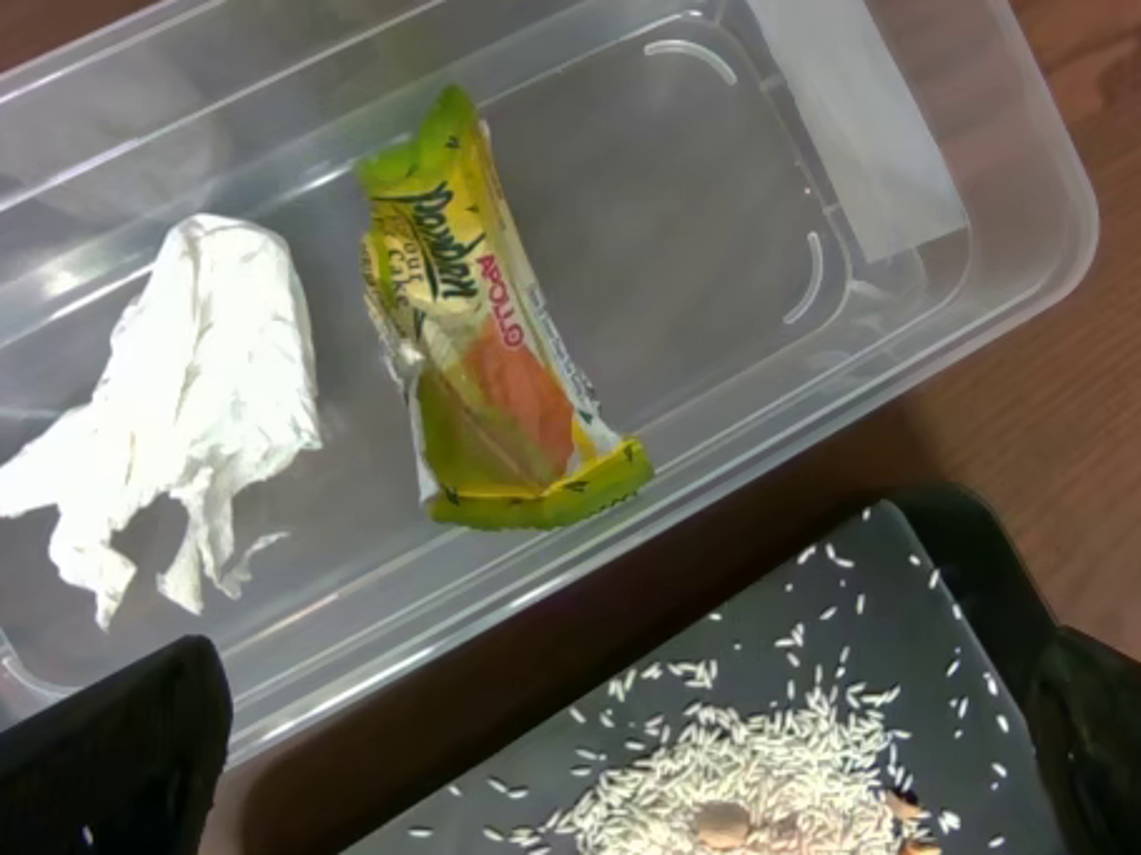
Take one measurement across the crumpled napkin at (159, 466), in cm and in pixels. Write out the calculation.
Physical size: about 10.3 cm
Edge pixels: (65, 581), (302, 292)
Apparent size = sqrt((302 - 65)^2 + (581 - 292)^2) = 374 px
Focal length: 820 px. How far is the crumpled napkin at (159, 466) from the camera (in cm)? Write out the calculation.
Depth = focal length * physical size / apparent size = 820 * 10.3 / 374 = 22.6 cm
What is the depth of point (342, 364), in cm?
25.5
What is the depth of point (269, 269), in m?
0.222
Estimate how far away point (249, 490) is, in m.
0.253
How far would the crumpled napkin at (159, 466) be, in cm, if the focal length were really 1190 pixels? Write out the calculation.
Depth = focal length * physical size / apparent size = 1190 * 10.3 / 374 = 32.8 cm
